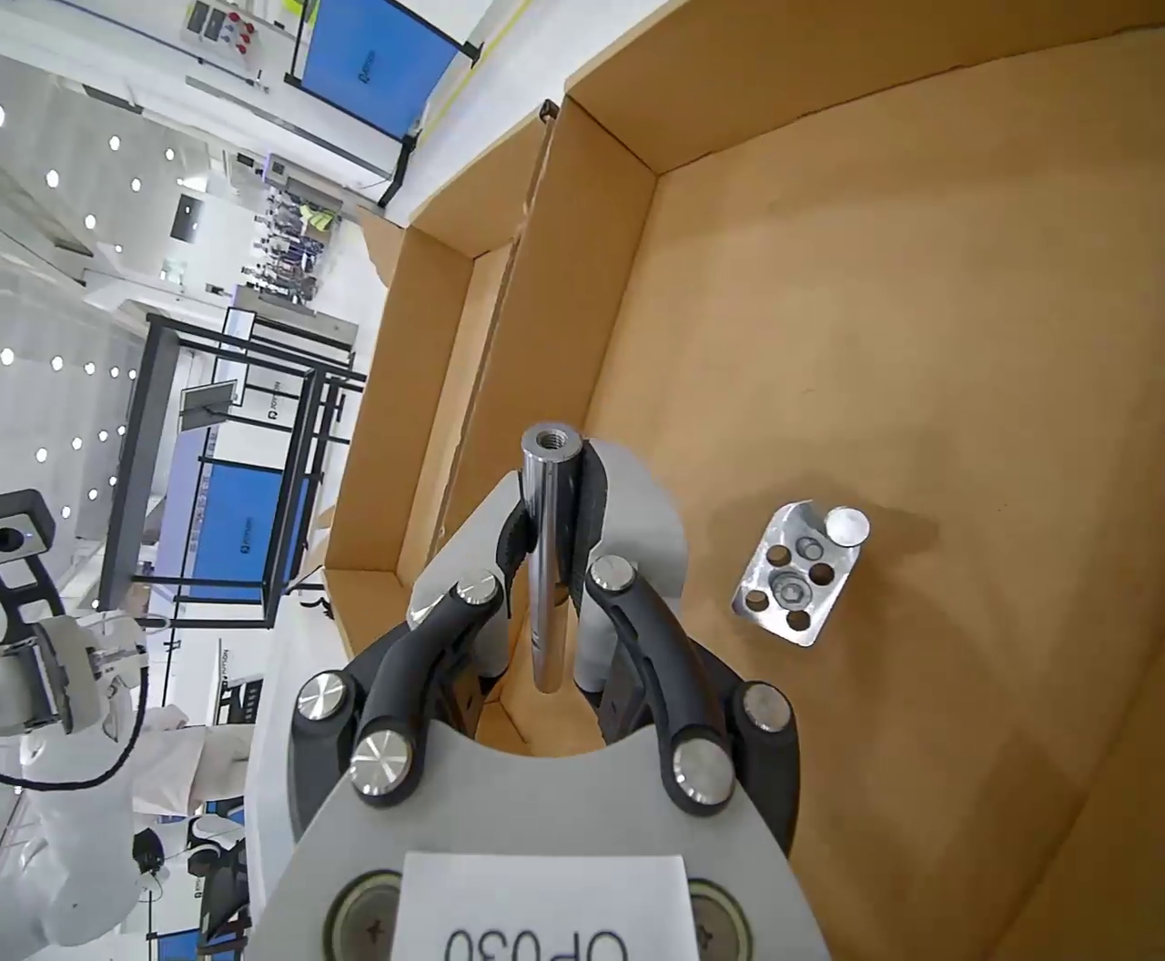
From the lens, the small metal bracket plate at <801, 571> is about 5 in away.
